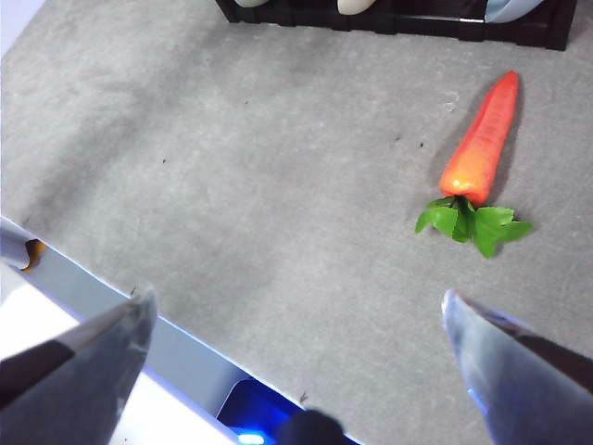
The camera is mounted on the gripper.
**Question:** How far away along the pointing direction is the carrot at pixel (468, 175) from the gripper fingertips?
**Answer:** around 20.6 cm

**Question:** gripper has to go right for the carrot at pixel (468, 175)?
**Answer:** yes

